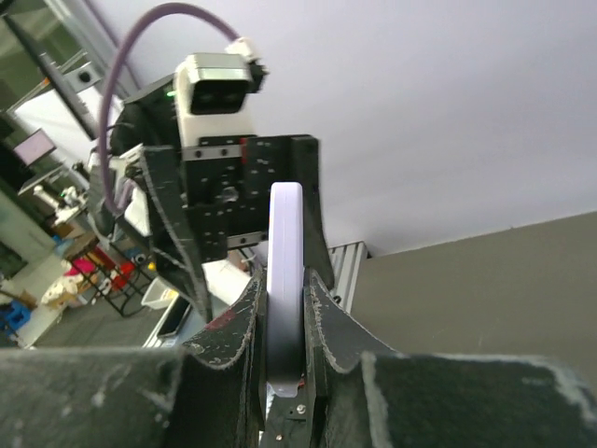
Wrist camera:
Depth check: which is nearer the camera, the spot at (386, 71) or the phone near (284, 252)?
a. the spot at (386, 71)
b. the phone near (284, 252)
b. the phone near (284, 252)
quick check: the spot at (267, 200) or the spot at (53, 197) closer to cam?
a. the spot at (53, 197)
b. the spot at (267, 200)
b. the spot at (267, 200)
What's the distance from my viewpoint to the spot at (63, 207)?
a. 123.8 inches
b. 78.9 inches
a. 123.8 inches
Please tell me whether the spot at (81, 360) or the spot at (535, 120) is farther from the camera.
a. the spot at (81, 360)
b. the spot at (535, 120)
b. the spot at (535, 120)
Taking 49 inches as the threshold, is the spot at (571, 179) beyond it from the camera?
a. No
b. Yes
a. No
